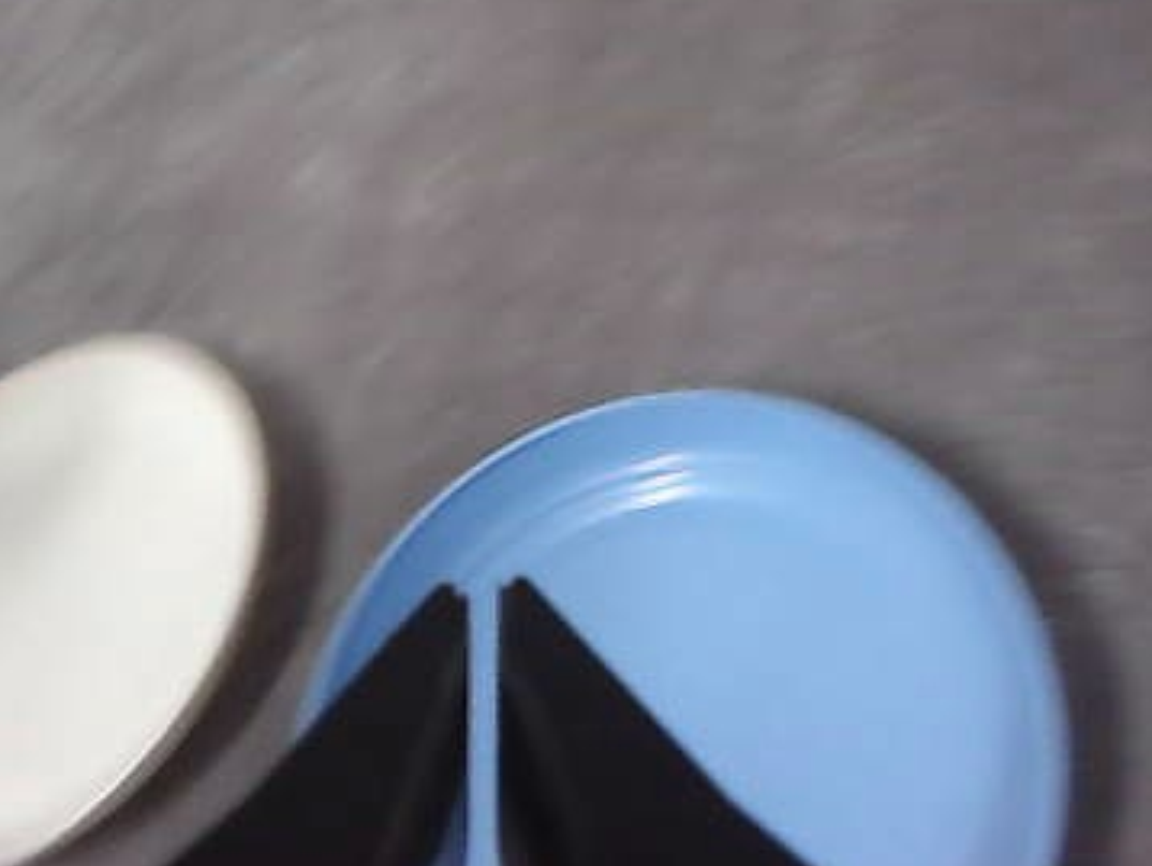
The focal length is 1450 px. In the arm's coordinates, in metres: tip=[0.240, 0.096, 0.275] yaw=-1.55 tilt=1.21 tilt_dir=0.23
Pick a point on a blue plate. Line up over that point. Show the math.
Blue plate: at (773, 642)
Where the gripper would land: below the image
Error right in the image ≈ -0.039 m
Error up in the image ≈ 0.138 m
Image right, in the arm's axes = (cos(yaw), sin(yaw)) = (cos(-1.55), sin(-1.55)) = (0.021, -1.000)
Image up, in the arm's axes = (-sin(yaw), cos(yaw)) = (1.000, 0.021)
Move = error right × image right + error up × image up = -0.039 × (0.021, -1.000) + 0.138 × (1.000, 0.021) = (0.137, 0.042) m
New position = tip + move = (0.240, 0.096) + (0.137, 0.042) = (0.377, 0.138) m
Distance to move = √(0.137² + 0.042²) = 0.143 m
Lined up before moving (within 0.02 m)? 0.143 ≥ 0.02, so no
